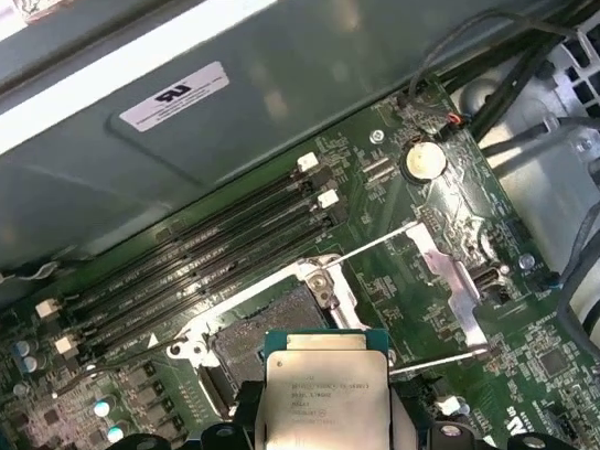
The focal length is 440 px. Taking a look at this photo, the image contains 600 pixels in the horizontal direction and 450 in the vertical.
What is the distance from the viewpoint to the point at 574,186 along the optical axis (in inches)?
9.49

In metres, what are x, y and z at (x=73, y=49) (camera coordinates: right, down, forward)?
(-0.043, -0.033, 0.083)

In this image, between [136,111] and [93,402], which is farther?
[93,402]

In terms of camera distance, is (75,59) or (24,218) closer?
(75,59)

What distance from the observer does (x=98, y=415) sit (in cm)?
21.9

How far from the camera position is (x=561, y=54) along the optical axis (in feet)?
0.753

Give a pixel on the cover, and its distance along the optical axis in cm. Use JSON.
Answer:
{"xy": [450, 270], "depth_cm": 22.4}

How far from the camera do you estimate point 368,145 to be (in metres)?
0.231

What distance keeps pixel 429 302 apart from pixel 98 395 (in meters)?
0.179

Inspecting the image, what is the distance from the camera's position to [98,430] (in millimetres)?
225

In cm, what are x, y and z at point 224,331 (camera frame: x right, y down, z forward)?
(-3.9, 5.4, 22.4)

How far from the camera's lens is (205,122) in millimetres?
149

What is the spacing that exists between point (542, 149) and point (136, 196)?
0.215 metres

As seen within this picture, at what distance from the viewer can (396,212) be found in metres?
0.229

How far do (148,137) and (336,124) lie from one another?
0.120m

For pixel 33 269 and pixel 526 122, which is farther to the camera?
pixel 526 122

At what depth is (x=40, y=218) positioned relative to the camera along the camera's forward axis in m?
0.154

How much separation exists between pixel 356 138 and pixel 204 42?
6.14 inches
